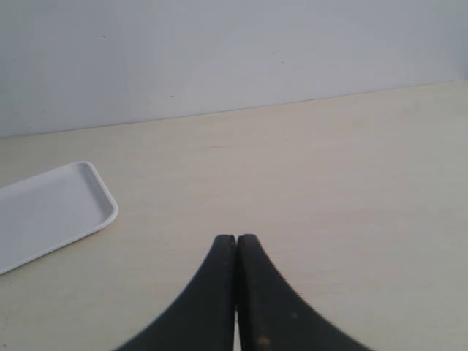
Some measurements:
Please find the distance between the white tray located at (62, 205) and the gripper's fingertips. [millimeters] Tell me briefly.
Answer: Roughly 436 millimeters.
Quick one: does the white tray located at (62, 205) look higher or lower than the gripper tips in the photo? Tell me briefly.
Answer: In the photo, the white tray located at (62, 205) appears higher than the gripper tips.
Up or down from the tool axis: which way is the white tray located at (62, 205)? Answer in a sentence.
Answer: Move the gripper down.
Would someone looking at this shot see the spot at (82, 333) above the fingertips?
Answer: No.
